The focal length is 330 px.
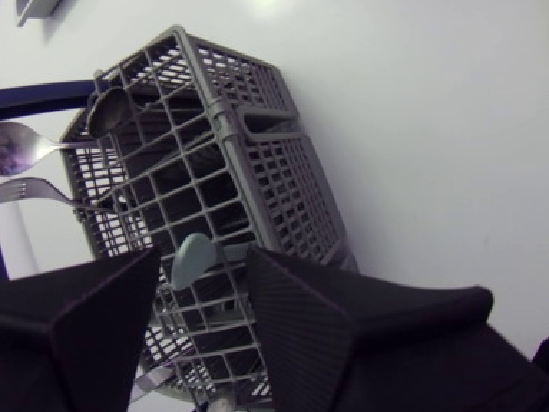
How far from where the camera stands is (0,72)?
19.56 inches

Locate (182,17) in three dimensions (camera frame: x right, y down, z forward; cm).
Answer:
(-8.3, -18.4, 27.1)

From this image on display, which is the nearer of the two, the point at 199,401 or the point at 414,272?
the point at 199,401

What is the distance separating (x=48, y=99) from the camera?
130 mm

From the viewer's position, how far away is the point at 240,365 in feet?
0.559

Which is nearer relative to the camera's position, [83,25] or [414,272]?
[414,272]

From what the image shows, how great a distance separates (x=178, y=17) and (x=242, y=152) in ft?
0.710

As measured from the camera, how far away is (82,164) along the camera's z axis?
21.6cm

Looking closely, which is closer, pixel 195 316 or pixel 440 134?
pixel 195 316

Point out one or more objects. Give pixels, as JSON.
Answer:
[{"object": "pale green utensil handle", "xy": [189, 260]}]

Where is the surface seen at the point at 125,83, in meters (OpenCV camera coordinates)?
(-0.079, -0.066, 0.153)

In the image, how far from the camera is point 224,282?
16.3 cm

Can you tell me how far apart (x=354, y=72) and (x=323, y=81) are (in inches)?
1.02

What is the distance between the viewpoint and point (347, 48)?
22.0 cm

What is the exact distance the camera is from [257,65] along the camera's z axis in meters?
0.212

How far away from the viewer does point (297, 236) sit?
0.584ft

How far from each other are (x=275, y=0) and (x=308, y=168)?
14.3 cm

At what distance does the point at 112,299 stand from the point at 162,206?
106mm
